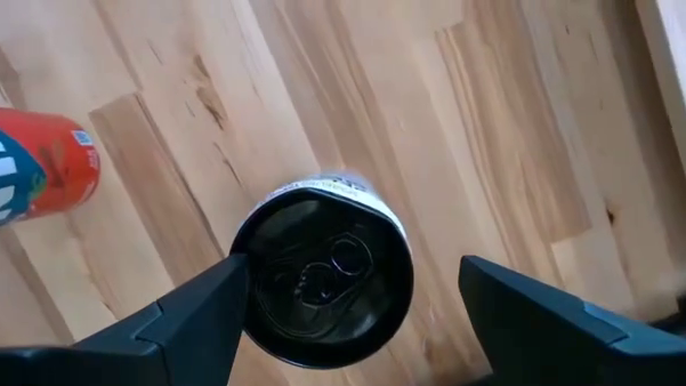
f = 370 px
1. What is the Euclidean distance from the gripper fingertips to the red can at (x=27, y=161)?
About 19.0 centimetres straight-line.
